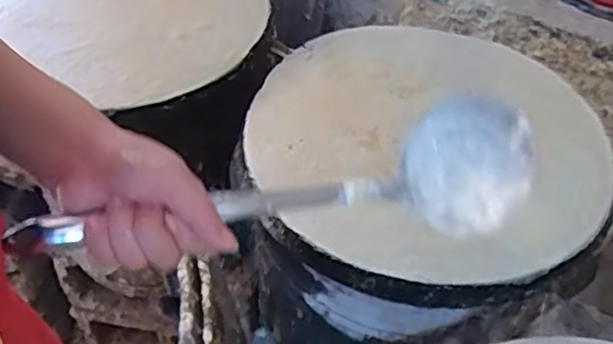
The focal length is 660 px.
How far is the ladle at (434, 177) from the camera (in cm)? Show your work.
Edges: (17, 224), (519, 203)
Actual span ~ 32.8 cm
Apparent span = sqrt((519 - 17)**2 + (224 - 203)**2) = 502 px
Depth = focal length * actual span / apparent span = 660 * 32.8 / 502 = 43.1 cm
